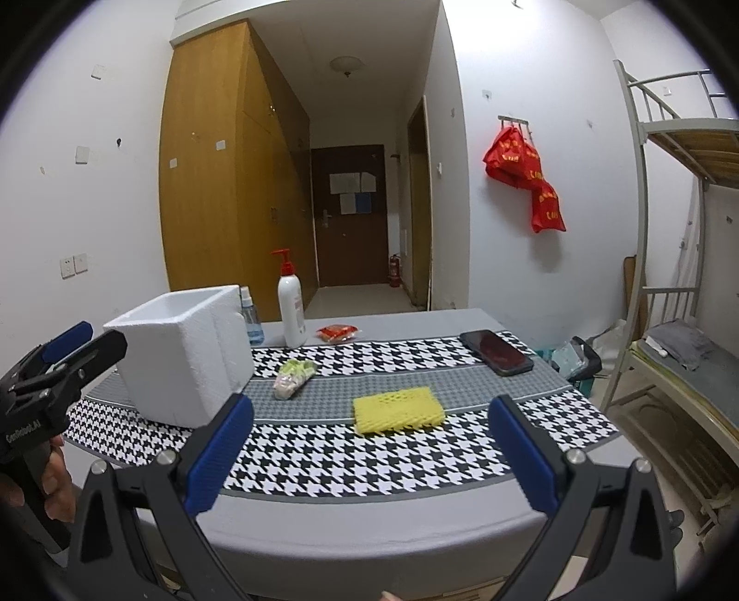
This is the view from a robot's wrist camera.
Prompt: How far off is the white pump bottle at 291,310 from whoever took this picture?
Response: 54.3cm

Prompt: If I'm looking through this camera, how far away is the red packet at 337,332?
Response: 58.2cm

Prompt: Is the black phone at 497,352 further away from the camera than the white foam box at 185,352? True or false?
Response: true

Prompt: Compared with the small blue spray bottle at 252,317, is the green-and-pink soft packet at 293,377 closer to the camera? True or false?
Response: true

Prompt: Camera-to-table at 370,541 range?
Response: 18.8cm

Prompt: Who's closer to the camera, the point at 227,240 or the point at 370,285?
Response: the point at 227,240

